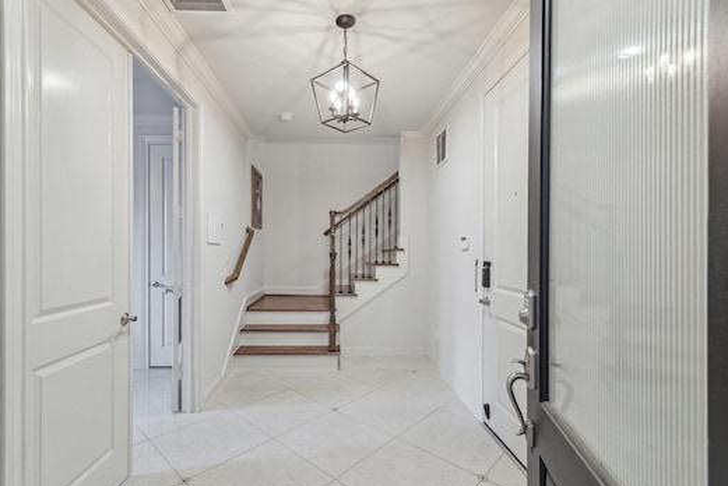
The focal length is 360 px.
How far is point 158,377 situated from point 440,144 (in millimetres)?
3503

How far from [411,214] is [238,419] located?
8.80 feet

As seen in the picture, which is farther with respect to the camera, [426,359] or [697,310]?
[426,359]

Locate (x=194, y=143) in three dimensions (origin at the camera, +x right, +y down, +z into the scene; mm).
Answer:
(-1225, -717, 2503)

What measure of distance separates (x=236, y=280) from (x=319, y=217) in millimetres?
1659

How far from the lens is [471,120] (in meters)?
2.83

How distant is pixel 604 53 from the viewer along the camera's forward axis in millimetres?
639

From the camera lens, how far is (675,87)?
463 millimetres

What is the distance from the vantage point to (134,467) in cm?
183

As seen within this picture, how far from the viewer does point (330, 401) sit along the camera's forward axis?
2742mm

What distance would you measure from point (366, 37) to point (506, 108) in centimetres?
98

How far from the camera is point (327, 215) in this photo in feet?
15.7

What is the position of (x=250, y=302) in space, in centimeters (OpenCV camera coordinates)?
(-133, 69, 402)

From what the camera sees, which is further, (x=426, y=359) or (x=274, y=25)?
(x=426, y=359)

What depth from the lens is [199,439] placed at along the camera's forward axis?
214cm

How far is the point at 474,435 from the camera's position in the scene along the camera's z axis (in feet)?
7.64

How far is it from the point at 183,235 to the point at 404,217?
237 cm

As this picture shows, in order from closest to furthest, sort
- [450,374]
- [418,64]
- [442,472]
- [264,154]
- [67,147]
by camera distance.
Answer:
[67,147]
[442,472]
[418,64]
[450,374]
[264,154]

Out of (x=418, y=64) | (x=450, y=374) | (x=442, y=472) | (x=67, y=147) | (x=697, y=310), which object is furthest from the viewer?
(x=450, y=374)

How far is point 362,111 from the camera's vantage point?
3.51 meters

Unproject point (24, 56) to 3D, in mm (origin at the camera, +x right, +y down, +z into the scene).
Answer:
(-1130, -619, 1123)

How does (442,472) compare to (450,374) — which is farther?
(450,374)

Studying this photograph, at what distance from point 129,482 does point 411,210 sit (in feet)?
10.9
